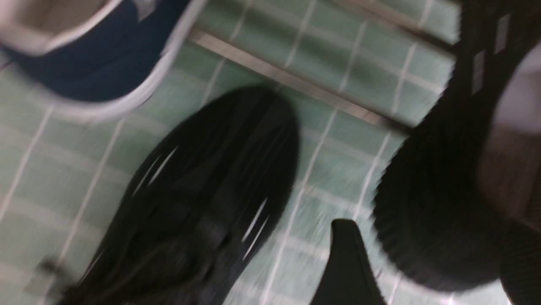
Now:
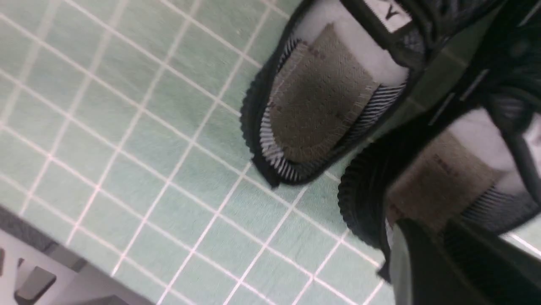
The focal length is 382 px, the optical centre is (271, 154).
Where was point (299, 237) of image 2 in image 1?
out of view
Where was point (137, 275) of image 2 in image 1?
out of view
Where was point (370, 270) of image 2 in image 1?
out of view
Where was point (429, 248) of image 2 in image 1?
on the gripper
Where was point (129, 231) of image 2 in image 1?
out of view
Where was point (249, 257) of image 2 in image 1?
out of view
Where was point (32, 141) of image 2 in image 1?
out of view
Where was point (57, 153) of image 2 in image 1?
out of view
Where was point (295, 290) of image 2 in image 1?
out of view
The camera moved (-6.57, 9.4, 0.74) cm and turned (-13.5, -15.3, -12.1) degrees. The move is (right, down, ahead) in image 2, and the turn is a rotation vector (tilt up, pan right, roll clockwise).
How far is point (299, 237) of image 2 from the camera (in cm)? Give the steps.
In image 1: out of view, so can't triangulate
Depth ≈ 30.3 cm
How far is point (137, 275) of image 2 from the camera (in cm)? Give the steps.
In image 1: out of view, so can't triangulate
Depth ≈ 32.3 cm
